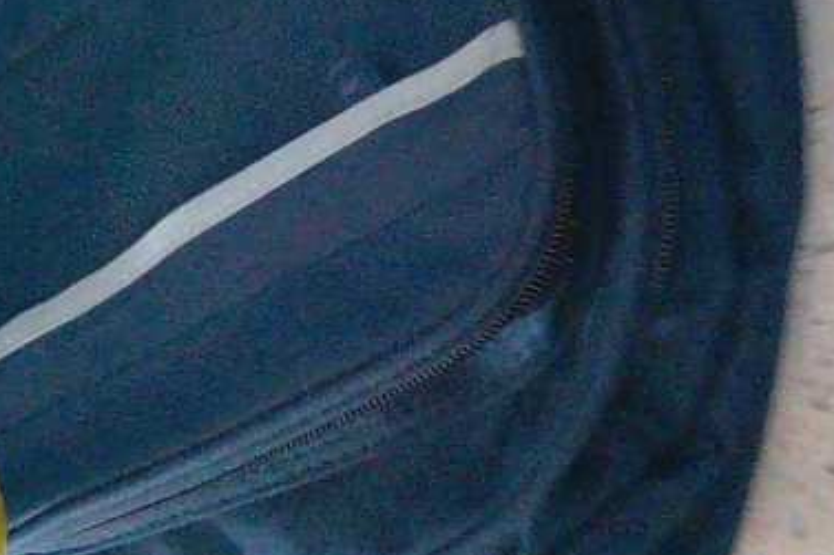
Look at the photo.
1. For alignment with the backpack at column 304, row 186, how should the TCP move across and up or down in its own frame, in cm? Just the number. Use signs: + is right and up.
[-2.9, -2.1]
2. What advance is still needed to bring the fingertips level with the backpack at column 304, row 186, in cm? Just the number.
11.4
